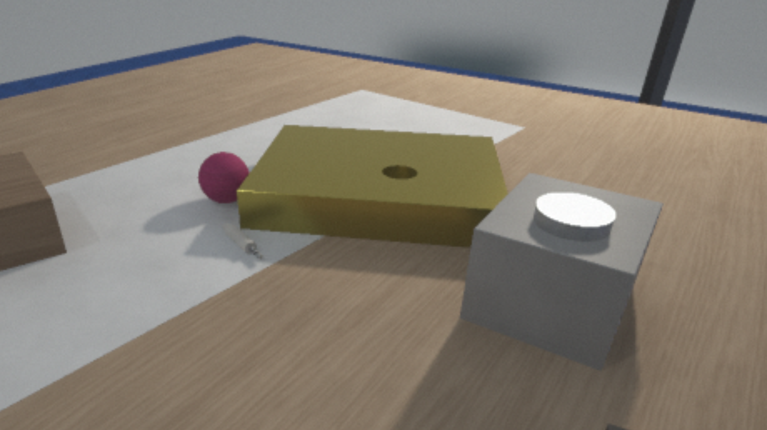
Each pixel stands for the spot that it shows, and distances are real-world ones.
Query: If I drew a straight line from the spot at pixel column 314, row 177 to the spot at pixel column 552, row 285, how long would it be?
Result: 7.7 inches
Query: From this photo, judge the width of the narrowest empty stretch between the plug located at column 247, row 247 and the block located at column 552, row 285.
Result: 5.2 inches
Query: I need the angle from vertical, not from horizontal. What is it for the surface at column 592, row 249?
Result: 88°
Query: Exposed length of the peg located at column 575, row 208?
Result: 0.3 inches
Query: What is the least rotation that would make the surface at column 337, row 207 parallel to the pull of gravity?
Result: 1°
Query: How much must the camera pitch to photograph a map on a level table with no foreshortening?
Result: 63°
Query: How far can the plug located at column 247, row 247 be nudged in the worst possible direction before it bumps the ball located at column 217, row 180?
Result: 1.3 inches
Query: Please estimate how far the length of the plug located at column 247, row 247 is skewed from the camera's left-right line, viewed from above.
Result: 51°
